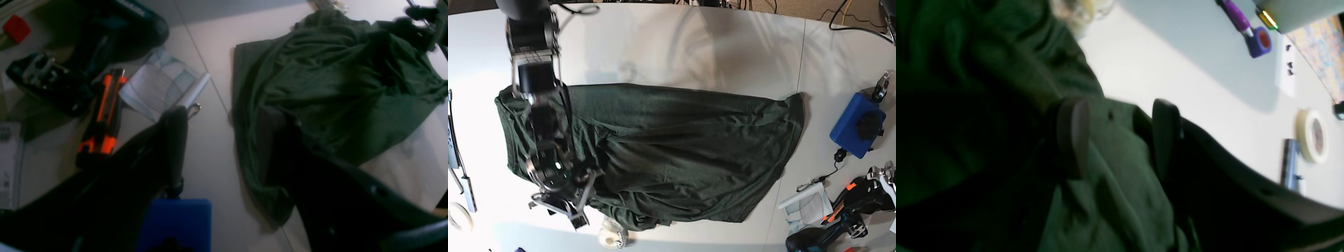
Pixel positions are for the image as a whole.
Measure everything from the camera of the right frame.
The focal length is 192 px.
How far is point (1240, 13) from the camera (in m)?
0.317
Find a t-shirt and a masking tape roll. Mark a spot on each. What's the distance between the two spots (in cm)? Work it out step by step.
T-shirt: at (1001, 70), depth: about 14.2 cm
Masking tape roll: at (1312, 140), depth: about 38.1 cm
Gap in the image plane: about 48.0 cm
Depth gap = 38.1 - 14.2 = 23.9 cm
Total distance = sqrt(gap in the image plane^2 + depth gap^2) = sqrt(48.0^2 + 23.9^2) = 53.6 cm
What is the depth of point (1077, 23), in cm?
18.8
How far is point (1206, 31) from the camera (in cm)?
29.9
